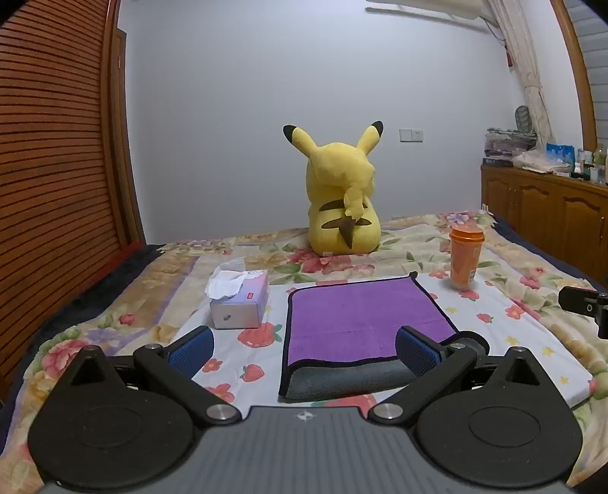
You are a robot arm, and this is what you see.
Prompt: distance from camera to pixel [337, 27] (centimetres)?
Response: 142.8

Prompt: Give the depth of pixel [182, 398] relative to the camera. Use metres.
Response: 0.064

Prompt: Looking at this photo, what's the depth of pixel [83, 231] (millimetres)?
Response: 649

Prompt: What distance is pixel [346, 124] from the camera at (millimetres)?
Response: 1696

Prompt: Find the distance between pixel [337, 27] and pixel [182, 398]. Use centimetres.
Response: 215.4

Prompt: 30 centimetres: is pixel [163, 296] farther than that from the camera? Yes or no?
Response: yes

